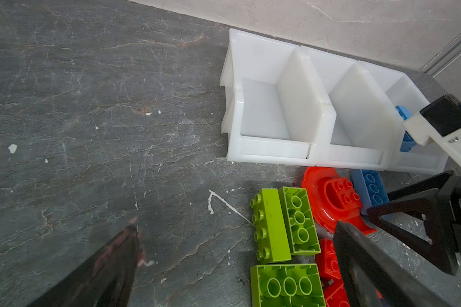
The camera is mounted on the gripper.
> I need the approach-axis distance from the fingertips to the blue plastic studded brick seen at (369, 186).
Around 0.145 metres.
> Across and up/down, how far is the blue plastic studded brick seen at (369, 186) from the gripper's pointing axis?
Right: 0.177 metres, down: 0.101 metres.
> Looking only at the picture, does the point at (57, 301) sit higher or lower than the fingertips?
Lower.
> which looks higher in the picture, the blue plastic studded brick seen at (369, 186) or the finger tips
The blue plastic studded brick seen at (369, 186).
